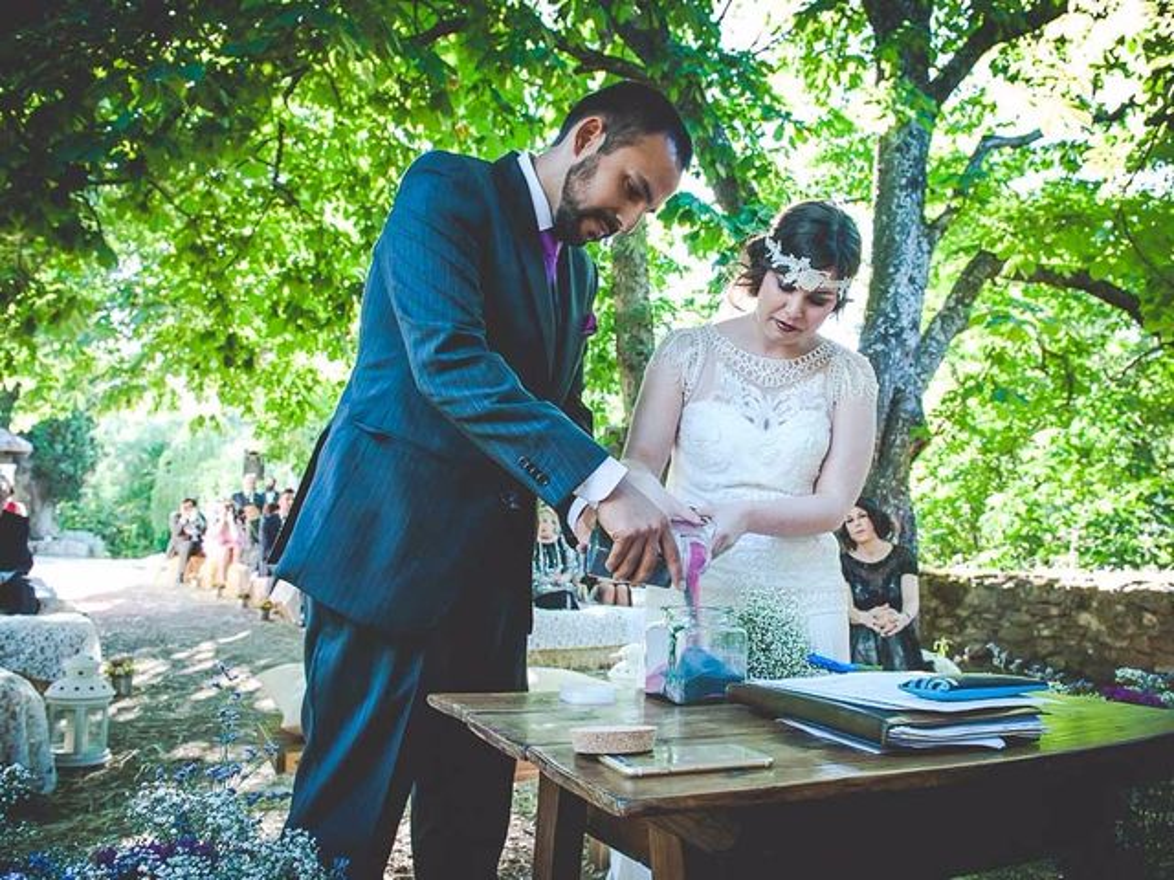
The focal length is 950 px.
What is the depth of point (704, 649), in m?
1.752
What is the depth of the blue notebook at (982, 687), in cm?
152.8
